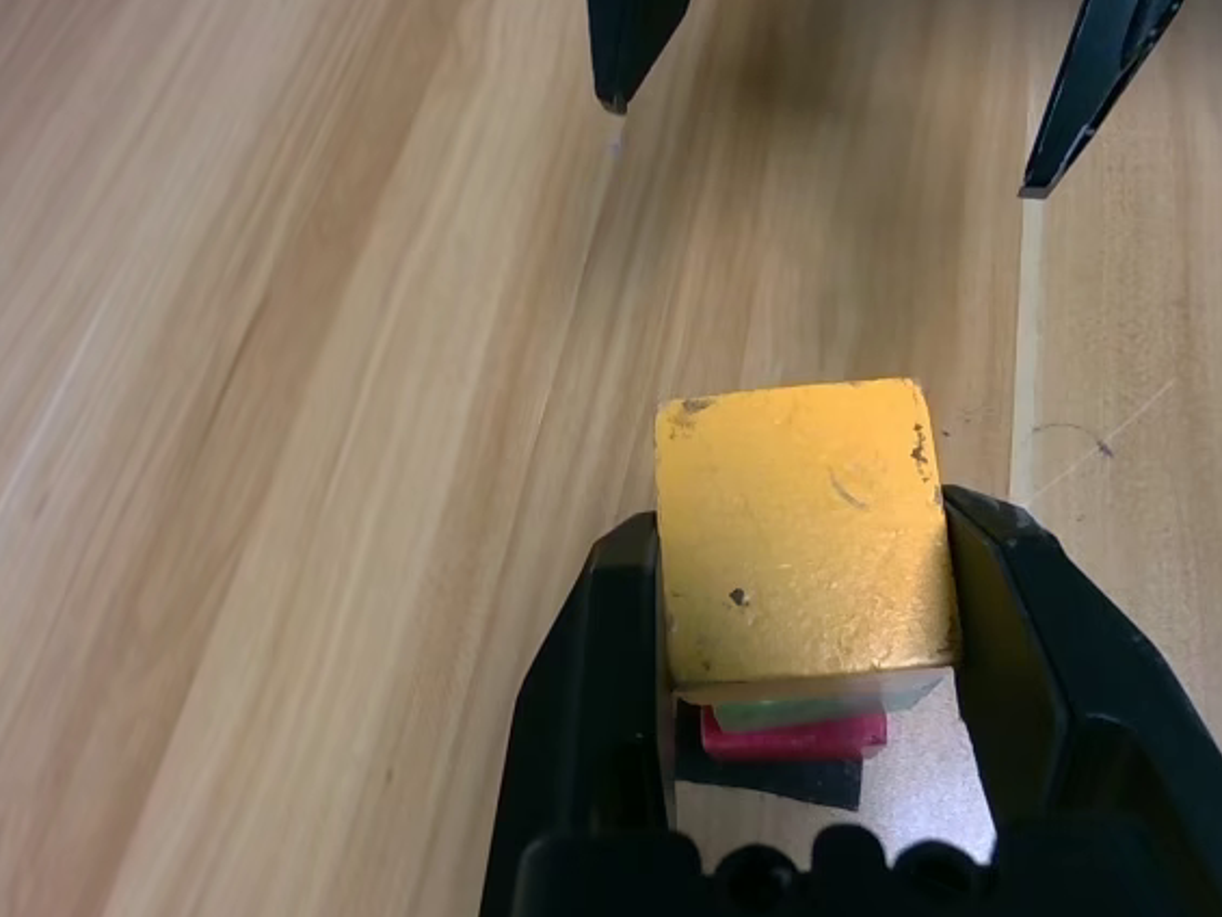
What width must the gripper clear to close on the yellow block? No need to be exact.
Maybe 0.04 m.
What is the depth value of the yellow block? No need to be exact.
Looks like 0.12 m.
